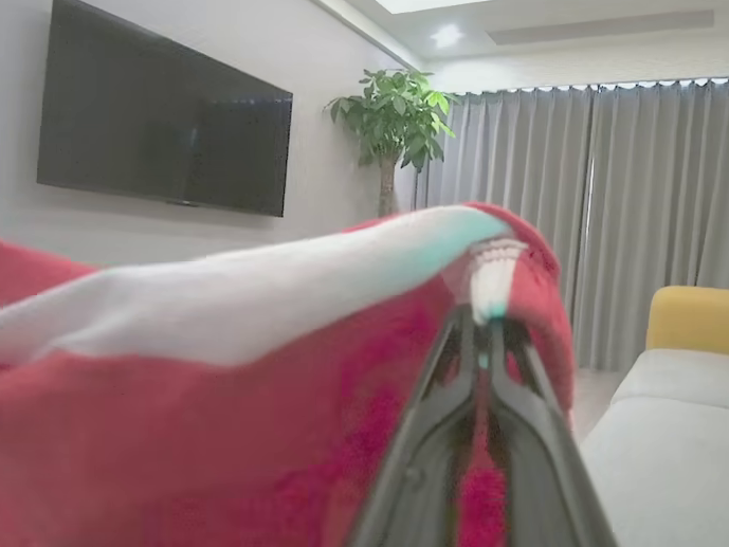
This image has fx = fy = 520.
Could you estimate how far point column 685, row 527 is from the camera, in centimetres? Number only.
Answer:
66.5
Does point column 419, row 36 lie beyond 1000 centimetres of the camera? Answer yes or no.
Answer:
No
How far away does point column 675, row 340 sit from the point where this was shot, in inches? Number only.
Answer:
98.3
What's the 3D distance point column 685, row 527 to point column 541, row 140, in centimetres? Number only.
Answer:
359.0
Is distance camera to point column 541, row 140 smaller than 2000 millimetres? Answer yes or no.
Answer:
No
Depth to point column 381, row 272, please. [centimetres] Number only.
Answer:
11.2
